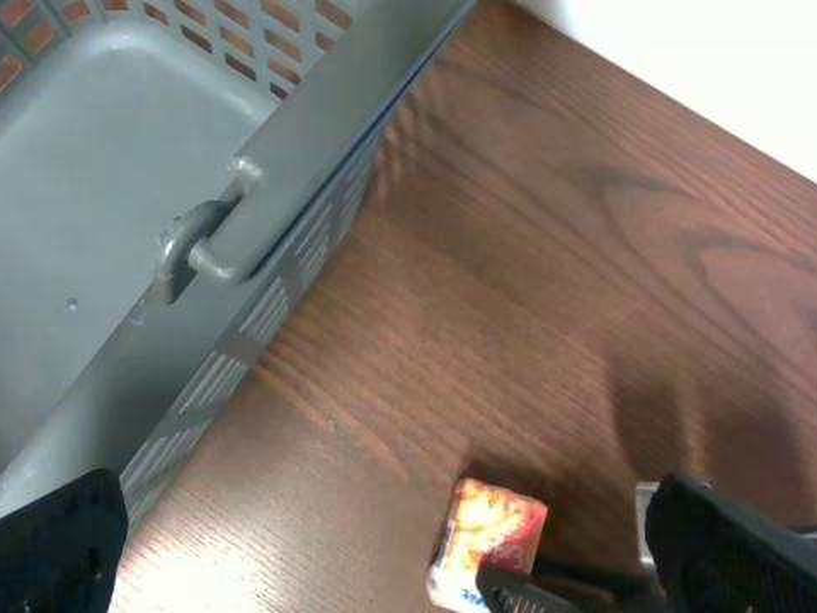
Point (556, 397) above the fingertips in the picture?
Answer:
Yes
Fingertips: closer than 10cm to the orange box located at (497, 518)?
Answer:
No
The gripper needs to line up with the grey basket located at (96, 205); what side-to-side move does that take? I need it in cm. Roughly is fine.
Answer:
20cm left
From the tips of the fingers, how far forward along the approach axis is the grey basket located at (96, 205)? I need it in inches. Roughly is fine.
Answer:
12in
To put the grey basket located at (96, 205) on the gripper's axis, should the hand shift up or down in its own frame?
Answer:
Down
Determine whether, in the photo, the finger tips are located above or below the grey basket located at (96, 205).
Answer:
Below
